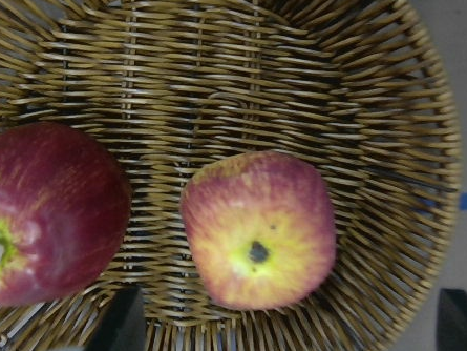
### Looking at the paler apple at (256, 208), how wide is it?
A) 2.9 centimetres
B) 6.1 centimetres
C) 1.4 centimetres
B

### Tell me the distance from the viewpoint to the paler apple at (256, 208).
A) 9.6 centimetres
B) 19.3 centimetres
B

